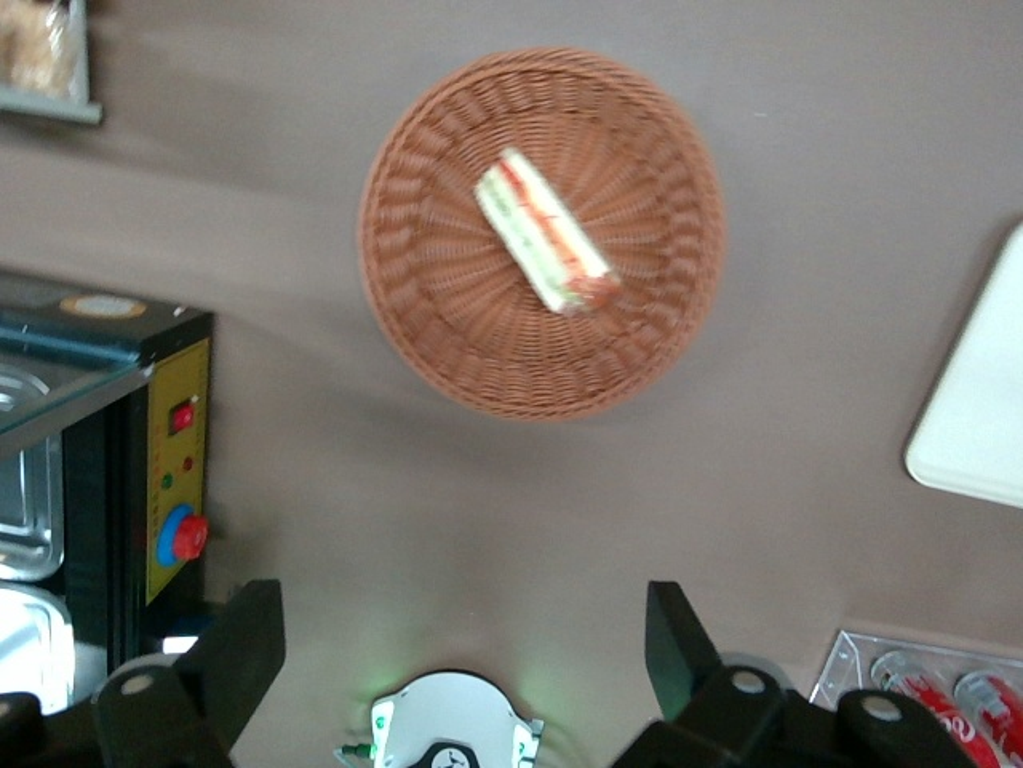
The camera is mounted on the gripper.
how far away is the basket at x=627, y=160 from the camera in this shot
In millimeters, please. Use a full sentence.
In camera coordinates, the basket at x=627, y=160 has a depth of 518 mm.
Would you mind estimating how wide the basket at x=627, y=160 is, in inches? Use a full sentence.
To fit around the basket at x=627, y=160, the fingers should spread 11.5 in.
